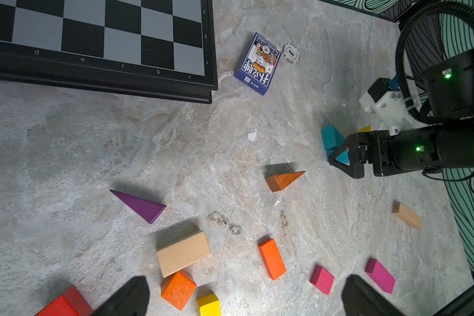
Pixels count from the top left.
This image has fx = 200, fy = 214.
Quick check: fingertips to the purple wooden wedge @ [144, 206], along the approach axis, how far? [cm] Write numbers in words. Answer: Thirteen centimetres
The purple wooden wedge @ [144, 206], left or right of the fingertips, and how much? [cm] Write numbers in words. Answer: Eleven centimetres left
